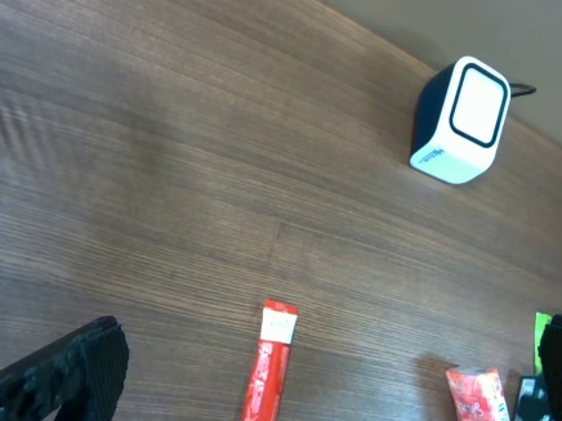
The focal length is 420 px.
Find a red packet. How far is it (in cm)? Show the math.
Location: (264, 389)
Edges: (255, 359), (287, 366)
Span in pixels = sqrt((287 - 255)^2 + (366 - 359)^2) = 33 px
Real span ≈ 2.8 cm
Depth = focal length * real span / span in pixels = 420 * 2.8 / 33 = 35.6 cm
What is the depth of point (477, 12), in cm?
48.6
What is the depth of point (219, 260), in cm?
35.7
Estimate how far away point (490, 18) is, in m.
0.490
